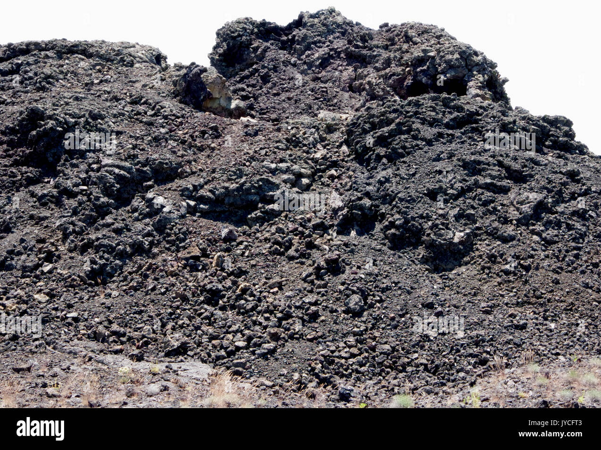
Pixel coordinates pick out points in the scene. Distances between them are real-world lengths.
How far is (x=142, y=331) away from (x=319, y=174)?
20.7 ft

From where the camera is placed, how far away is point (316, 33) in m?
20.1

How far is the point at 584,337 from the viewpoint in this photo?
11.4 m

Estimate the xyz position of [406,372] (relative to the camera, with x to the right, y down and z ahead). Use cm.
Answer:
(200, 279, 1107)

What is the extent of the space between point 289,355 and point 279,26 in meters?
13.4

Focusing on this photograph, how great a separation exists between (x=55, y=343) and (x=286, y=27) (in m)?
14.0

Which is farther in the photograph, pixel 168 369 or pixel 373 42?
pixel 373 42

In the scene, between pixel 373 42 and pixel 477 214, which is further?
pixel 373 42

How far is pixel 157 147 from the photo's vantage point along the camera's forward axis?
51.3 feet

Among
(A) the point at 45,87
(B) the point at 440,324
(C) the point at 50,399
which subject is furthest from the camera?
(A) the point at 45,87

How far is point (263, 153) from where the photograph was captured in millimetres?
15514

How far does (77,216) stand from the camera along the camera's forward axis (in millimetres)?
13849

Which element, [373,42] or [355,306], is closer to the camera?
[355,306]

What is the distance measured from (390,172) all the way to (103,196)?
7.14 m

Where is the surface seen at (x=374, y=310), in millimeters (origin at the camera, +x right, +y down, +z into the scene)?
(1534, 1772, 12034)

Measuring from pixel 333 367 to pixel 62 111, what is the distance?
10.2m

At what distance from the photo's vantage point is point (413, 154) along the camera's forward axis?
15115mm

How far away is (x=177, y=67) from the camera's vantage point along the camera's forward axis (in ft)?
61.0

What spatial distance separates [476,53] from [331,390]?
11529 millimetres

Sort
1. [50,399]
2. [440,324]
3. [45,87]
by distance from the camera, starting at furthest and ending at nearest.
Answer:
[45,87] → [440,324] → [50,399]

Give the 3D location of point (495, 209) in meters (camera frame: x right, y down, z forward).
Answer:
(4.59, -0.37, 13.79)

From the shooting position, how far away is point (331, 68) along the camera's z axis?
1924 cm

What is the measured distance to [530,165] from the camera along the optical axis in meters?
14.7
